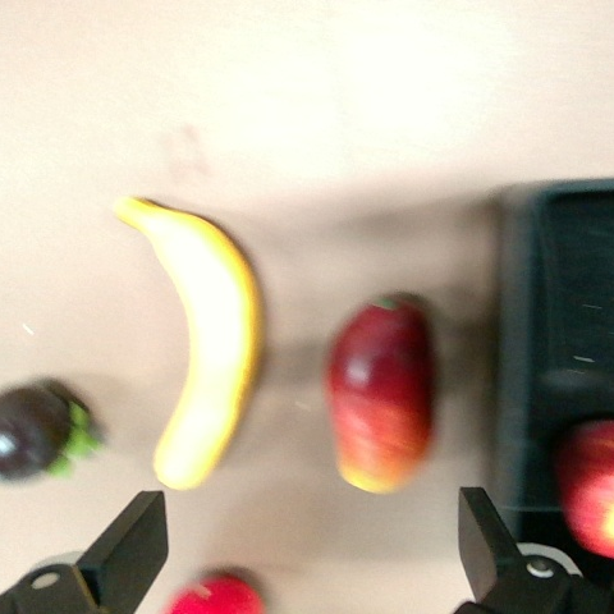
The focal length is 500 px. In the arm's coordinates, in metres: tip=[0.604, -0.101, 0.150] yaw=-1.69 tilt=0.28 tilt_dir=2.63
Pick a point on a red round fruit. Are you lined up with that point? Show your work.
Red round fruit: at (216, 595)
Going straight down, the gripper lands at: (347, 365)
Offset right in the picture: about -0.100 m
Offset up in the picture: about -0.194 m
Picture right, in the arm's axes = (cos(yaw), sin(yaw)) = (cos(-1.69), sin(-1.69)) = (-0.119, -0.993)
Picture up, in the arm's axes = (-sin(yaw), cos(yaw)) = (0.993, -0.119)
Move = offset right * picture right + offset up * picture up = -0.100 * (-0.119, -0.993) + (-0.194) * (0.993, -0.119) = (-0.181, 0.122) m
New position = tip + move = (0.604, -0.101) + (-0.181, 0.122) = (0.423, 0.021) m
Length of the move = sqrt((-0.181)^2 + 0.122^2) = 0.218 m
Lined up (within 0.02 m)? 0.218 >= 0.02, so no
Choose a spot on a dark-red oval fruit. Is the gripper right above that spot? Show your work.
Dark-red oval fruit: at (380, 390)
Going straight down, the gripper lands at: (347, 365)
Offset right in the picture: about 0.017 m
Offset up in the picture: about -0.013 m
Picture right, in the arm's axes = (cos(yaw), sin(yaw)) = (cos(-1.69), sin(-1.69)) = (-0.119, -0.993)
Picture up, in the arm's axes = (-sin(yaw), cos(yaw)) = (0.993, -0.119)
Move = offset right * picture right + offset up * picture up = 0.017 * (-0.119, -0.993) + (-0.013) * (0.993, -0.119) = (-0.015, -0.015) m
New position = tip + move = (0.604, -0.101) + (-0.015, -0.015) = (0.589, -0.116) m
Length of the move = sqrt((-0.015)^2 + (-0.015)^2) = 0.021 m
Lined up (within 0.02 m)? 0.021 >= 0.02, so no
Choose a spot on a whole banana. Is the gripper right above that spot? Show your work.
Whole banana: at (209, 340)
Going straight down, the gripper lands at: (347, 365)
Offset right in the picture: about -0.086 m
Offset up in the picture: about 0.000 m
Picture right, in the arm's axes = (cos(yaw), sin(yaw)) = (cos(-1.69), sin(-1.69)) = (-0.119, -0.993)
Picture up, in the arm's axes = (-sin(yaw), cos(yaw)) = (0.993, -0.119)
Move = offset right * picture right + offset up * picture up = -0.086 * (-0.119, -0.993) + 0.000 * (0.993, -0.119) = (0.010, 0.085) m
New position = tip + move = (0.604, -0.101) + (0.010, 0.085) = (0.614, -0.016) m
Length of the move = sqrt(0.010^2 + 0.085^2) = 0.086 m
Lined up (within 0.02 m)? 0.086 >= 0.02, so no
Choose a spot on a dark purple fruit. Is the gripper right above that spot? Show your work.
Dark purple fruit: at (24, 436)
Going straight down, the gripper lands at: (347, 365)
Offset right in the picture: about -0.202 m
Offset up in the picture: about -0.057 m
Picture right, in the arm's axes = (cos(yaw), sin(yaw)) = (cos(-1.69), sin(-1.69)) = (-0.119, -0.993)
Picture up, in the arm's axes = (-sin(yaw), cos(yaw)) = (0.993, -0.119)
Move = offset right * picture right + offset up * picture up = -0.202 * (-0.119, -0.993) + (-0.057) * (0.993, -0.119) = (-0.033, 0.207) m
New position = tip + move = (0.604, -0.101) + (-0.033, 0.207) = (0.571, 0.106) m
Length of the move = sqrt((-0.033)^2 + 0.207^2) = 0.210 m
Lined up (within 0.02 m)? 0.210 >= 0.02, so no
